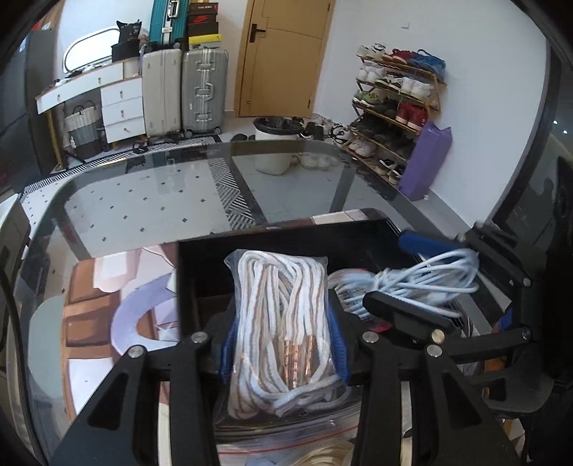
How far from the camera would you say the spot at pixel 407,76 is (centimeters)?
100.8 cm

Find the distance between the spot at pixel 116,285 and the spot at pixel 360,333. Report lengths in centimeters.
21.8 cm

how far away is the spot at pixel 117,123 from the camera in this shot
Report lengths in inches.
44.9 in

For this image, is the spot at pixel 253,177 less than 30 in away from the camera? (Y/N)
Y

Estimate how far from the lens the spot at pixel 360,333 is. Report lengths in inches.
3.1 in

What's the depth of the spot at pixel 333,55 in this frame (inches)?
67.3 in

